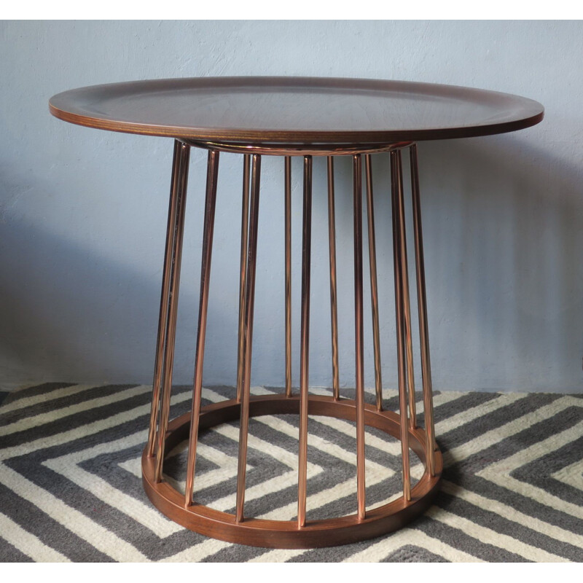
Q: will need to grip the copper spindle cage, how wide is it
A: ~0.33 m
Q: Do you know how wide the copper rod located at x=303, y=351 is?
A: ~0.01 m
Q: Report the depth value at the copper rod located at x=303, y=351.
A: ~1.39 m
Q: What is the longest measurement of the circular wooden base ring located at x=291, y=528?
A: ~0.36 m
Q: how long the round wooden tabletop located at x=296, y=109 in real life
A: ~0.57 m
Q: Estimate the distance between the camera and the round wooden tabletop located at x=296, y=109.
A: ~1.40 m
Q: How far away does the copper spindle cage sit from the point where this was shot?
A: ~1.40 m
